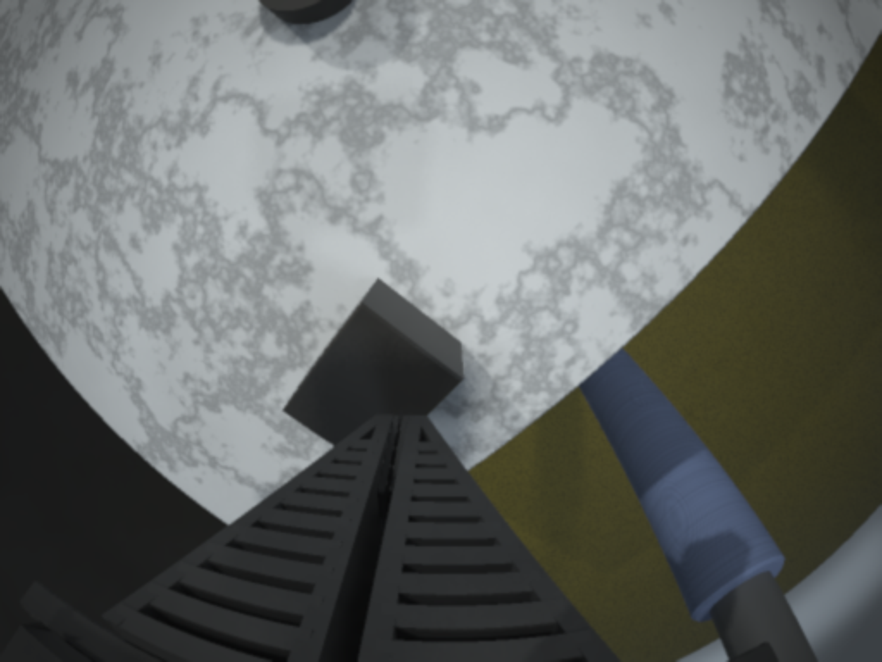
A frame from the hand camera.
Operator: The block sideways from the fingers: how far?
Robot: Left: 0.6 cm
Operator: Tell me the sideways distance I'd have to cover to line up with the surface at (612, 326).
Robot: Right: 6.6 cm
Operator: What lateral offset separates the surface at (674, 249) from the gripper's fingertips?
Robot: Right: 8.5 cm
Operator: So how far away from us is the block in this picture?
Robot: 9.5 cm
Operator: From the camera's perspective on the wrist, up or down to point at the block?
Robot: Up
Operator: Going 1.7 cm along the direction the fingers point: short of the surface at (612, 326) still? (yes/no)
Robot: Yes
Operator: For the TCP to reach the surface at (565, 183), what translation is needed in the TCP frame?
Robot: Right: 4.5 cm, then up: 6.3 cm, then forward: 2.8 cm
Operator: Find how much the surface at (612, 326) is above or below the end effector axis, per the wrist camera.
Robot: Up: 1.9 cm
